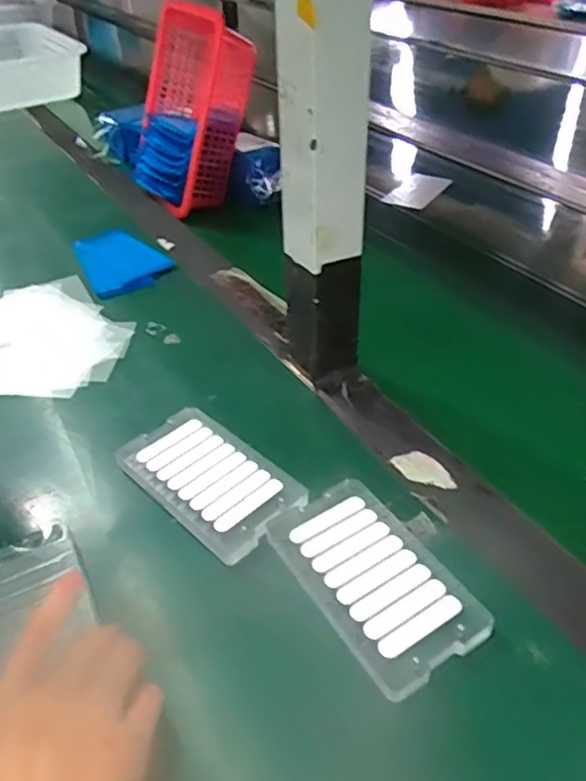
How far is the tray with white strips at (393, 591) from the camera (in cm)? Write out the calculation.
Edge pixels: (294, 505), (427, 681)
Real size ≈ 12.3 cm
Size in the image = √((427 − 294)² + (681 − 505)²) = 221 px
Focal length ≈ 630 px
Distance from the camera = focal length × real size / size in the image = 630 × 12.3 / 221 = 35.1 cm
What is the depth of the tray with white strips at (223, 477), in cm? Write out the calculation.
Edge pixels: (138, 436), (257, 547)
Real size ≈ 10.7 cm
Size in the image = √((257 − 138)² + (547 − 436)²) = 163 px
Distance from the camera = focal length × real size / size in the image = 630 × 10.7 / 163 = 41.4 cm
